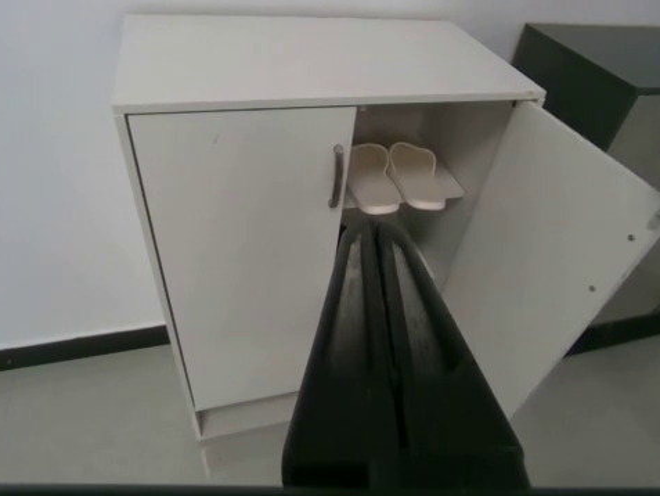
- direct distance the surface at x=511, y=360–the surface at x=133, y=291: 746 mm
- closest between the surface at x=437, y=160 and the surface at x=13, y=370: the surface at x=437, y=160
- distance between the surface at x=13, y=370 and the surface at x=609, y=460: 1364 mm
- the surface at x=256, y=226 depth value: 564 mm
